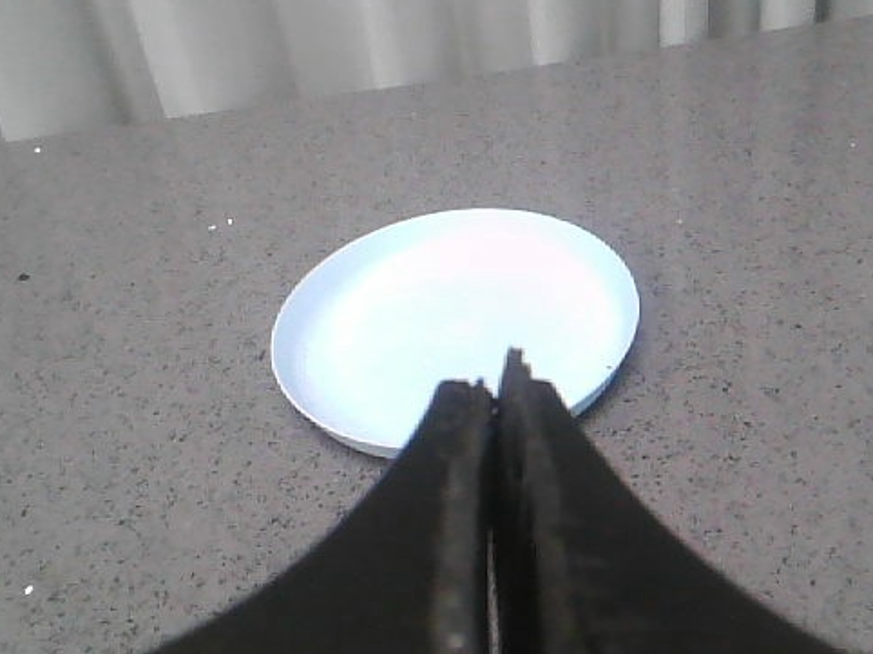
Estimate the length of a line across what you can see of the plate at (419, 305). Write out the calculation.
Actual size: about 18.4 cm
Edge pixels: (272, 366), (634, 284)
Size in the image = sqrt((634 - 272)^2 + (366 - 284)^2) = 371 px
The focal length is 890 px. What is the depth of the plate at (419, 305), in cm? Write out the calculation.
Distance = focal length * actual size / size in the image = 890 * 18.4 / 371 = 44.1 cm
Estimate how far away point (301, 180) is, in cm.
62.4
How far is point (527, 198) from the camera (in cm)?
56.7
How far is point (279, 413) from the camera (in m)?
0.432
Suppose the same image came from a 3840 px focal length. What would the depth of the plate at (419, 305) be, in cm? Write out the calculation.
Distance = focal length * actual size / size in the image = 3840 * 18.4 / 371 = 190.4 cm
